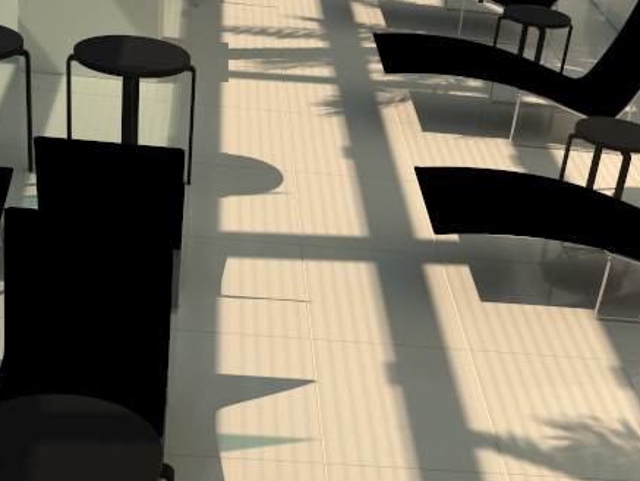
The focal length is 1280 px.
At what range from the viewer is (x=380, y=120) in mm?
9735

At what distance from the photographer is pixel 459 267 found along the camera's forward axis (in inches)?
298

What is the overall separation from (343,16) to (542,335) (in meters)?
5.87

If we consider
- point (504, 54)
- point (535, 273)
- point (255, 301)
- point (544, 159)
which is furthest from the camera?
point (504, 54)

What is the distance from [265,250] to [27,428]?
343cm

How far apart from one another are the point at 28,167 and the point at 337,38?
13.4 ft

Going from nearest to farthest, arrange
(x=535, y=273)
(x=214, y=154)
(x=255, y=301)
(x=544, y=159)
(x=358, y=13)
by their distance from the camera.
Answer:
(x=255, y=301) < (x=535, y=273) < (x=214, y=154) < (x=544, y=159) < (x=358, y=13)

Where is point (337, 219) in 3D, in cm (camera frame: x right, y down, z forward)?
(11, -12, 802)

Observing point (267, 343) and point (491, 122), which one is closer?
point (267, 343)

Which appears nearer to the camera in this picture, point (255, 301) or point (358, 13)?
point (255, 301)

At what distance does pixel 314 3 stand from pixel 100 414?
8.60 m

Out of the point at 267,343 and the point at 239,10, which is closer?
the point at 267,343

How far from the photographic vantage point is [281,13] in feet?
39.4

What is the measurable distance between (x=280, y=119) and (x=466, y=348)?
333 cm

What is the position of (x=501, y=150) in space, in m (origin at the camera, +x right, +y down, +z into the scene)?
(1.30, -0.62, 9.47)

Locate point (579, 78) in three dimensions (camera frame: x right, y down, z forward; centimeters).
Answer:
(201, -121, 1035)

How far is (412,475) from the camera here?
554 cm

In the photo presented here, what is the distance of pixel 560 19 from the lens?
10.8m

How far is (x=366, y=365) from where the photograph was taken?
6396 mm

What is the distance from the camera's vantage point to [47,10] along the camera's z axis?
9.67m

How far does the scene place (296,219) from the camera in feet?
26.1

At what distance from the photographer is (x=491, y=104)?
1037 centimetres

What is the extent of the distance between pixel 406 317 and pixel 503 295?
0.69 metres
